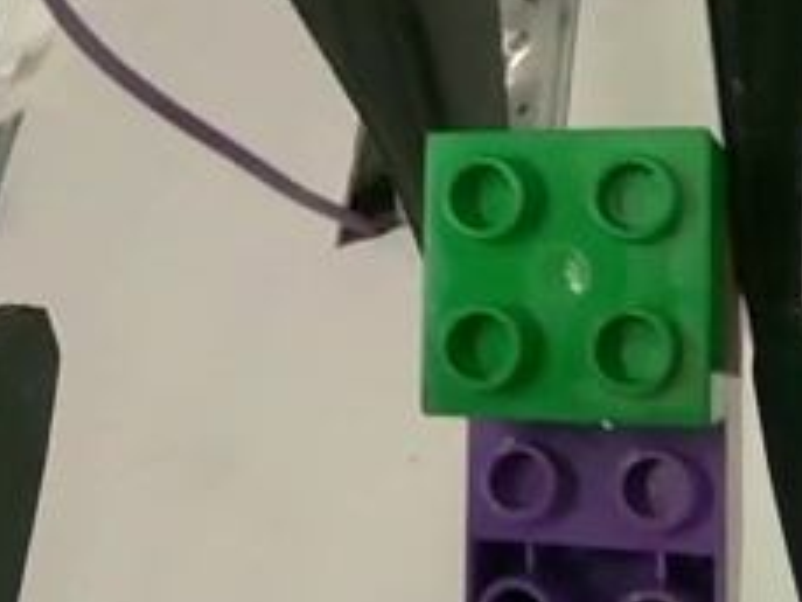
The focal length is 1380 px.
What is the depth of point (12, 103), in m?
1.004
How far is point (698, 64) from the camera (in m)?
0.544
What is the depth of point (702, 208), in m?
0.146
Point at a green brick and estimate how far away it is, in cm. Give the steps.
Position in the image: (579, 246)
Edges: (425, 278), (726, 278)
Span in pixels = 726 - 425 = 301 px
True span ≈ 3.3 cm
Depth = focal length · true span / span in pixels = 1380 · 3.3 / 301 = 15.1 cm
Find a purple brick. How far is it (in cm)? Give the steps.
Position in the image: (600, 554)
Edges: (471, 552), (730, 552)
Span in pixels = 730 - 471 = 259 px
True span ≈ 3.1 cm
Depth = focal length · true span / span in pixels = 1380 · 3.1 / 259 = 16.5 cm
